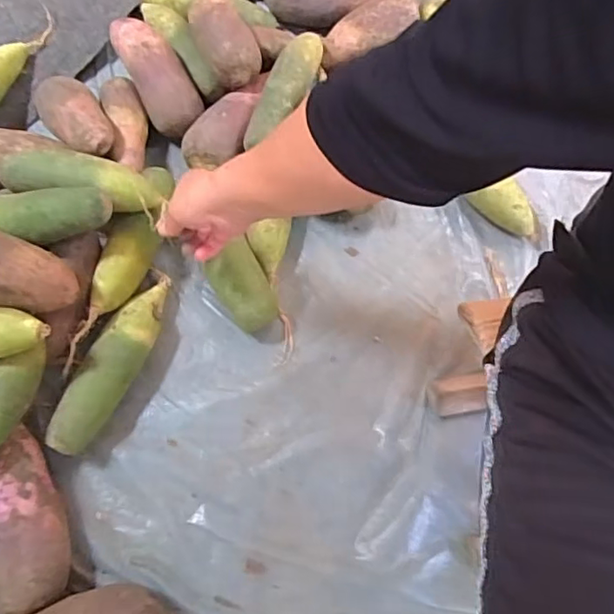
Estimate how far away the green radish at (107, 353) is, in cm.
63.3
